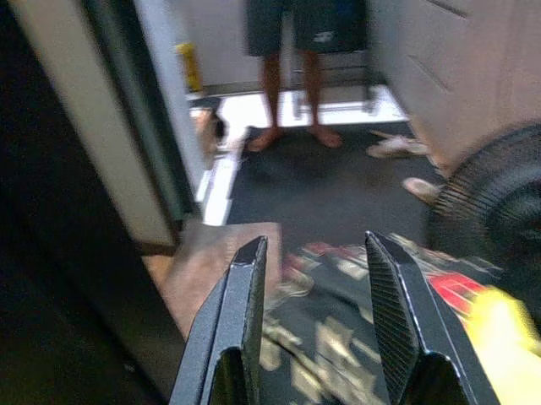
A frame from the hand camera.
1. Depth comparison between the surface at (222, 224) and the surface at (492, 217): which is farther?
surface at (222, 224)
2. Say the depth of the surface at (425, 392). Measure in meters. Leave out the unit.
0.070
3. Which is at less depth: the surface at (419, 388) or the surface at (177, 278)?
surface at (419, 388)
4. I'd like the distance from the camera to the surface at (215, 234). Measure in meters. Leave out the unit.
1.084
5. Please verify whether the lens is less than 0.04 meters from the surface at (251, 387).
no
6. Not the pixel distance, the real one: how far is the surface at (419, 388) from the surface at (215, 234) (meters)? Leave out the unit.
1.036
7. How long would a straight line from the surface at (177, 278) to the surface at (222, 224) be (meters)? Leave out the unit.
0.234
